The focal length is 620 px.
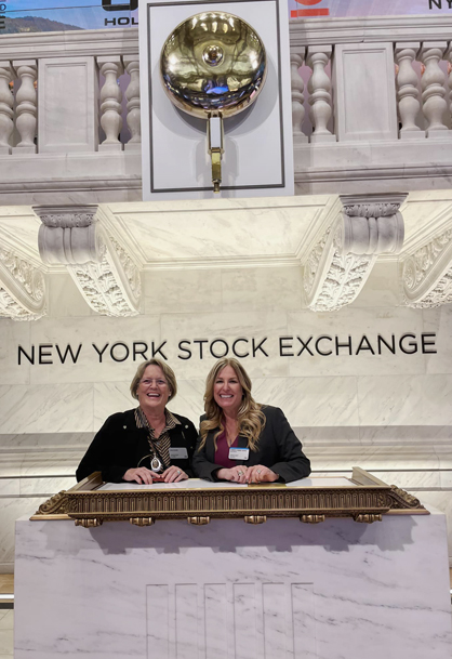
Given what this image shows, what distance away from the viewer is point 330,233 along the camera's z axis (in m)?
4.75

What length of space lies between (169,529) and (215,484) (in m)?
0.32

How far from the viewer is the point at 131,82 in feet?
14.6

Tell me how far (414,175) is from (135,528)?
10.0 feet

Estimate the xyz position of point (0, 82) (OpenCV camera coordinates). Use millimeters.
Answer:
(-1640, -1793, 4512)

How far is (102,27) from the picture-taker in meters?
4.93

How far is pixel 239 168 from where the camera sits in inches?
166

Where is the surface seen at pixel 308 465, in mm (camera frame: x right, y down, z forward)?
(447, 736, 3350)

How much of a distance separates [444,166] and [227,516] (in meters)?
2.96

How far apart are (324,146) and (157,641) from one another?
3.30 m

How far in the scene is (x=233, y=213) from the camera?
4.77 m

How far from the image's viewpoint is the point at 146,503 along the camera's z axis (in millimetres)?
2758

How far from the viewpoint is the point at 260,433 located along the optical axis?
3.40 m

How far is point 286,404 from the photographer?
6.18 m

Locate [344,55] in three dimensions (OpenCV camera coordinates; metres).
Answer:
(0.86, -1.99, 4.50)

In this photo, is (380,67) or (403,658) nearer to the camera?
(403,658)

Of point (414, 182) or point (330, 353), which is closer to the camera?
point (414, 182)

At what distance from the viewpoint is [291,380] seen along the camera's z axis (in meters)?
6.21

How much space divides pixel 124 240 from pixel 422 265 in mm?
2626

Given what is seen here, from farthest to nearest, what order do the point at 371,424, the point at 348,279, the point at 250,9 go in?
1. the point at 371,424
2. the point at 348,279
3. the point at 250,9

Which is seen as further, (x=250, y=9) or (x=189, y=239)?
(x=189, y=239)

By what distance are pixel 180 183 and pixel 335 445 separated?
3.12m

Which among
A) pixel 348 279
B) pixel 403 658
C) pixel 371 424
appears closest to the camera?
pixel 403 658
